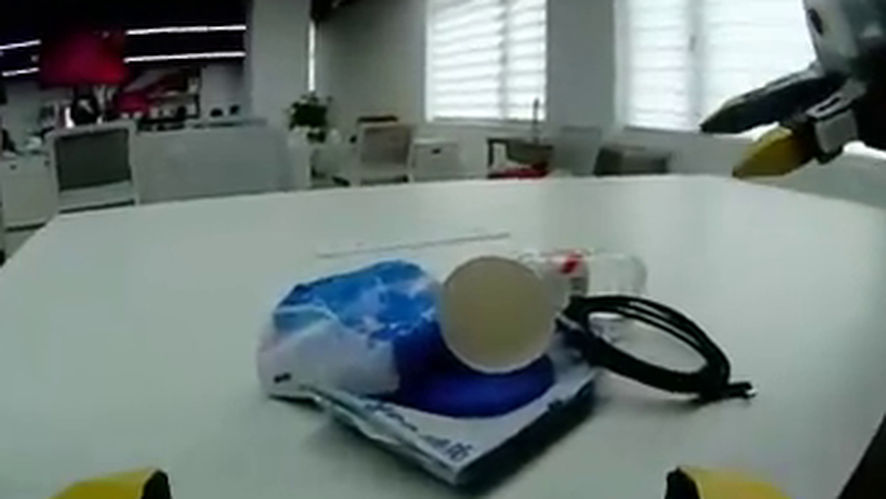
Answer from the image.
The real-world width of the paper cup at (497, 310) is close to 7.3 cm.
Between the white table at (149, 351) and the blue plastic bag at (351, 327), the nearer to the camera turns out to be the blue plastic bag.
